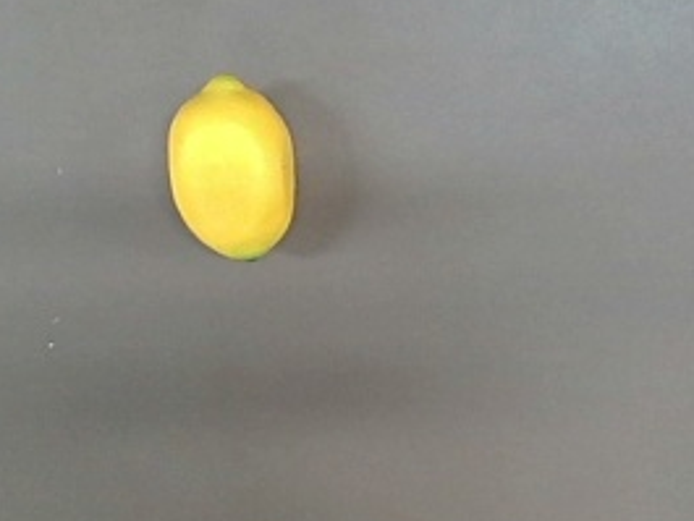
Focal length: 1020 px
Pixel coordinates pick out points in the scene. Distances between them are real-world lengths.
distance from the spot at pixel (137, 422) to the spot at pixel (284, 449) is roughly 3.4 inches
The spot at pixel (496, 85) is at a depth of 20.9 inches.
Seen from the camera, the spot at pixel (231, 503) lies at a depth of 23.5 inches.
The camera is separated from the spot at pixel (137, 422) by 23.5 inches.
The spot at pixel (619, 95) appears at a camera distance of 20.5 inches.
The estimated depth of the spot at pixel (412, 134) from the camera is 21.3 inches.
